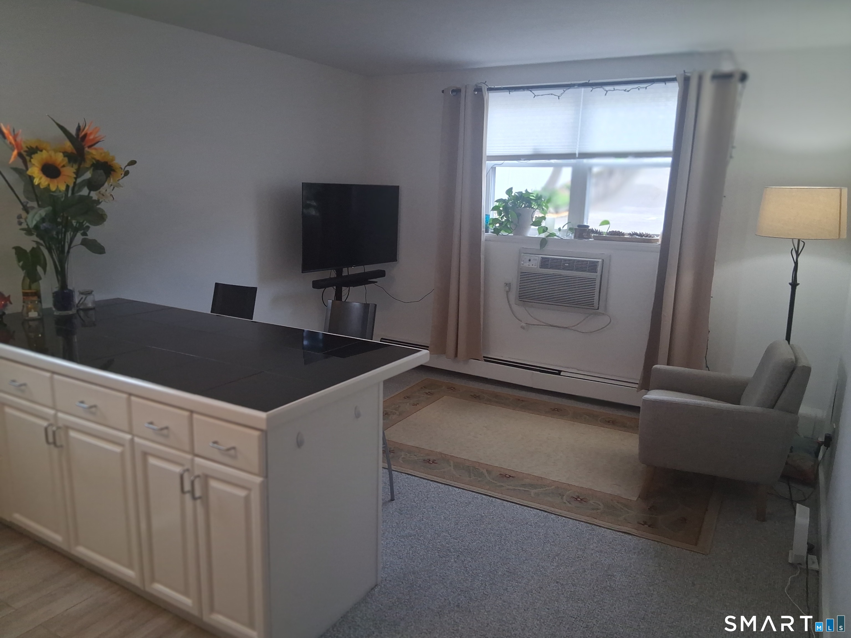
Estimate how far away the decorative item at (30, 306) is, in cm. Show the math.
Edges: (31, 290), (31, 320)
Physical span ≈ 13.8 cm
Span in pixels = 320 − 290 = 30 px
Focal length ≈ 640 px
Distance from the camera = focal length × physical span ÷ span in pixels = 640 × 13.8 ÷ 30 = 294.4 cm
